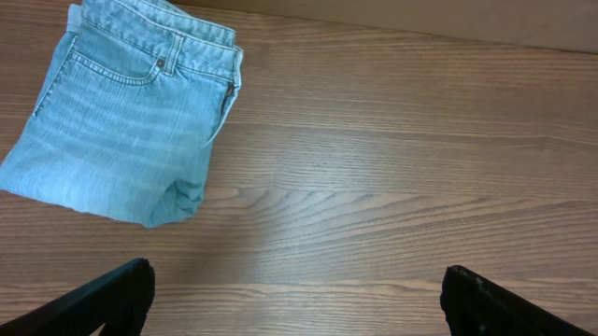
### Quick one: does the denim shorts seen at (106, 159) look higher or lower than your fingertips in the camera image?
Higher

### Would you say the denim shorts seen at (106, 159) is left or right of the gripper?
Left

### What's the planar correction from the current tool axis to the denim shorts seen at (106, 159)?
Left 21.7 cm and down 6.7 cm

